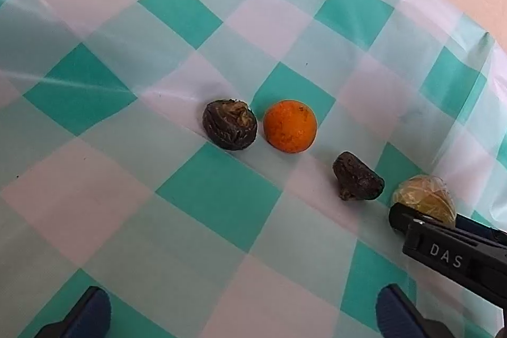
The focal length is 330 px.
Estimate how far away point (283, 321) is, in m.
0.145
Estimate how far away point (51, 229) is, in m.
0.127
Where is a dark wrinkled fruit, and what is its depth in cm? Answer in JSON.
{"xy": [358, 181], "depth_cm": 21.3}
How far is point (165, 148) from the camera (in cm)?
18.8
